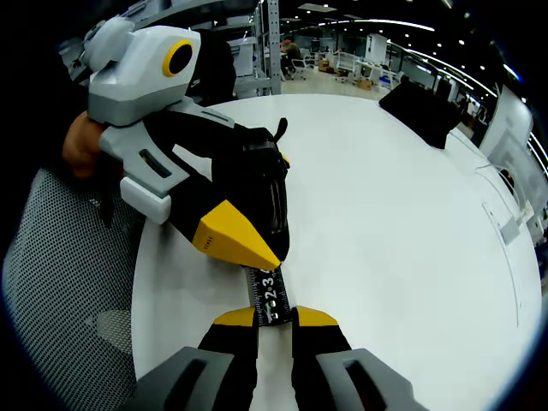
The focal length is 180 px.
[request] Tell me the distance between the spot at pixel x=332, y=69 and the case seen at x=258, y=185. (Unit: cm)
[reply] 410.2 cm
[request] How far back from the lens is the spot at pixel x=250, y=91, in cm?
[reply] 80.5 cm
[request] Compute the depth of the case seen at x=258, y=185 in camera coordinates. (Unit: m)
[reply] 0.110 m
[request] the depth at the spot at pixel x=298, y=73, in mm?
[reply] 2672 mm
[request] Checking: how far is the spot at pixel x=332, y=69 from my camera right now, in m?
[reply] 2.655 m
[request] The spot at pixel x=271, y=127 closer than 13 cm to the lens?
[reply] no
